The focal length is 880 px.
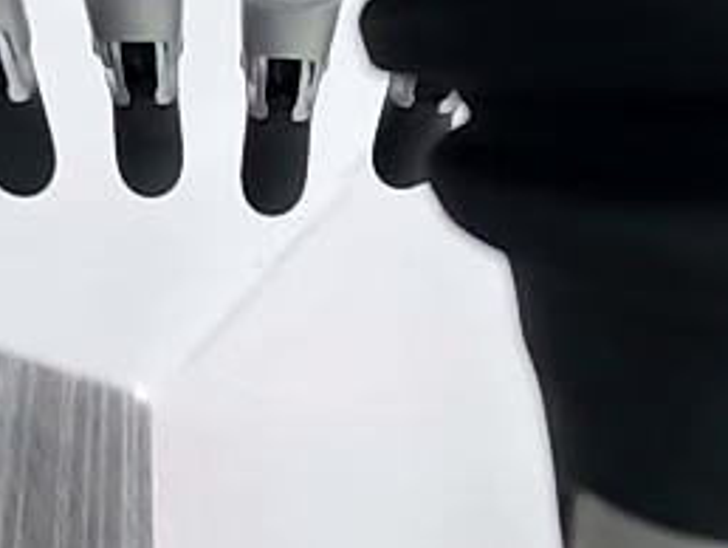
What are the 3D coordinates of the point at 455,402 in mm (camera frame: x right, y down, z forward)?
(53, 81, 540)

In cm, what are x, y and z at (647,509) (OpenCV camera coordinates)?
(1.9, 1.6, 6.1)

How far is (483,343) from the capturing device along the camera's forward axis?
542mm

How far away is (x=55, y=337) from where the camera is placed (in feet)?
2.676

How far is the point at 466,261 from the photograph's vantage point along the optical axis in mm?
583

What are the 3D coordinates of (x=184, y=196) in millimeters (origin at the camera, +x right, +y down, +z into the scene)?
(-154, -64, 717)

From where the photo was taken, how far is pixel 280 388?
709 mm

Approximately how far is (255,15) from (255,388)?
614 mm

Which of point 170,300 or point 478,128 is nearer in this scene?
point 478,128

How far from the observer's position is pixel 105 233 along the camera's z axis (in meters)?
0.734

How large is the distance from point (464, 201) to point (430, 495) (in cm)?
48.9

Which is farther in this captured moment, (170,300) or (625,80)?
(170,300)

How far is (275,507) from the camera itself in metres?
0.653

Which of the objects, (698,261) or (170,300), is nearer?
(698,261)

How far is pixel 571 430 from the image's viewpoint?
6.3 centimetres

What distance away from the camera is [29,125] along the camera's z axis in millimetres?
162

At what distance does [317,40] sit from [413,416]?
0.438 metres

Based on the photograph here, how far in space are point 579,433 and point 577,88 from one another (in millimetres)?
24

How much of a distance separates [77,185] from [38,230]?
6.3 centimetres

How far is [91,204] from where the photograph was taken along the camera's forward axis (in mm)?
708
